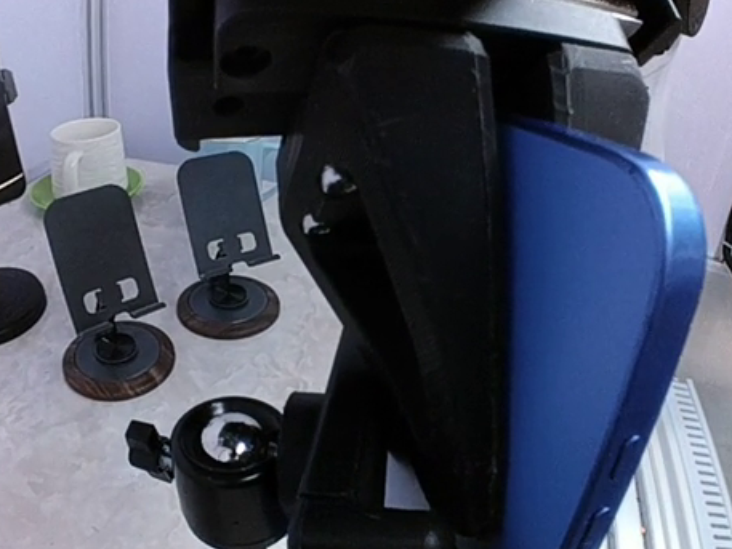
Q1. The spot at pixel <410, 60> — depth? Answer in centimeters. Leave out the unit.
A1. 6.9

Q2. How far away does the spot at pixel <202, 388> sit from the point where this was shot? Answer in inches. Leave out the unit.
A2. 16.3

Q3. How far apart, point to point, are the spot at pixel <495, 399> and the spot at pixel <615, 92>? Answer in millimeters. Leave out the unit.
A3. 50

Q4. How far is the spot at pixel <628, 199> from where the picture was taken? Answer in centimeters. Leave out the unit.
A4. 5.4

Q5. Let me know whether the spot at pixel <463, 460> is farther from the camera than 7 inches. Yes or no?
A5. no

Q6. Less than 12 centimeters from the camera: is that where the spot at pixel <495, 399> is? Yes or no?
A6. yes

